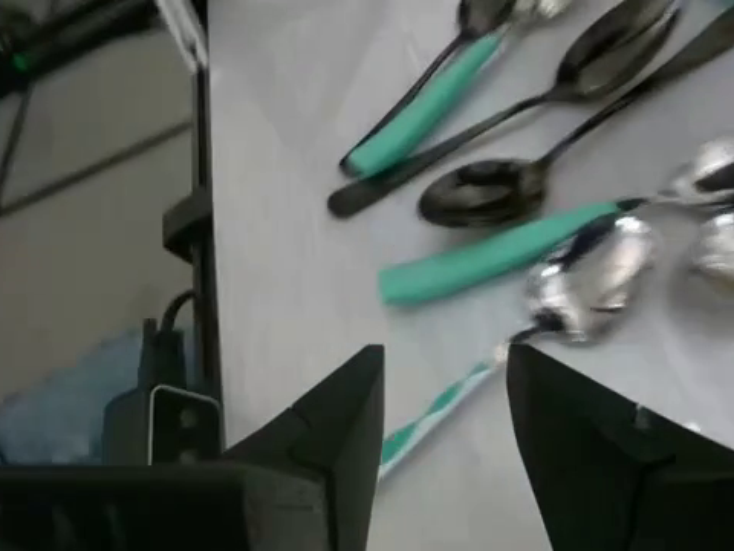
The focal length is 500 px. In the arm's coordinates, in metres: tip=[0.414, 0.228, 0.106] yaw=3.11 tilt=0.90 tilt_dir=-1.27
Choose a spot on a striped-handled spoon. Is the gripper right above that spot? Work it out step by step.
Striped-handled spoon: at (431, 412)
Spot straight below the gripper: (522, 437)
Gap right in the image ≈ -0.034 m
Gap up in the image ≈ 0.011 m
Image right, in the arm's axes = (cos(yaw), sin(yaw)) = (cos(3.11), sin(3.11)) = (-1.000, 0.032)
Image up, in the arm's axes = (-sin(yaw), cos(yaw)) = (-0.032, -1.000)
Move = gap right · image right + gap up · image up = -0.034 · (-1.000, 0.032) + 0.011 · (-0.032, -1.000) = (0.034, -0.012) m
Target = tip + move = (0.414, 0.228) + (0.034, -0.012) = (0.448, 0.216) m
Length of the move = √(0.034² + (-0.012)²) = 0.036 m
Lined up (within 0.02 m)? 0.036 ≥ 0.02, so no
